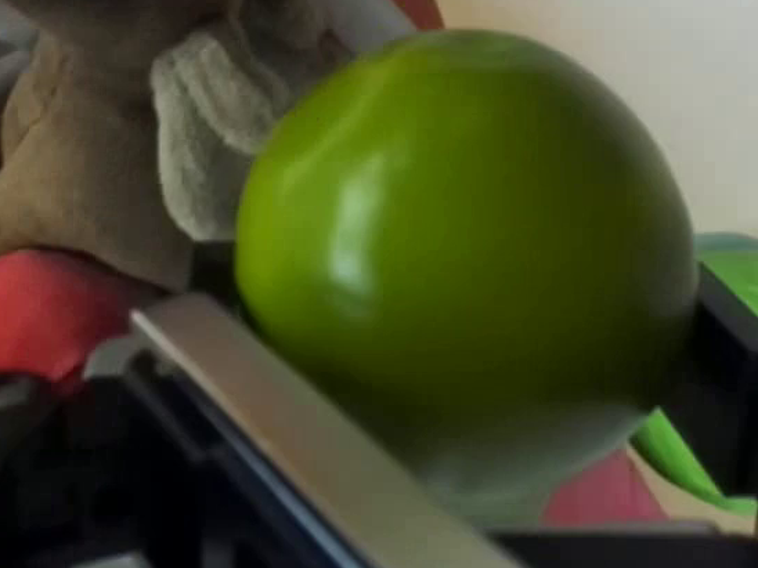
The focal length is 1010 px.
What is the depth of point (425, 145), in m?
0.126
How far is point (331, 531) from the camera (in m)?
0.083
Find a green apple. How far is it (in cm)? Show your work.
Position in the image: (468, 272)
Opposite edges: (304, 99), (655, 404)
Apparent size = √((655 − 304)² + (404 − 99)²) = 465 px
Real size ≈ 6.1 cm
Distance from the camera = focal length × real size / apparent size = 1010 × 6.1 / 465 = 13.2 cm
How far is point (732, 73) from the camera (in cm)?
31.5
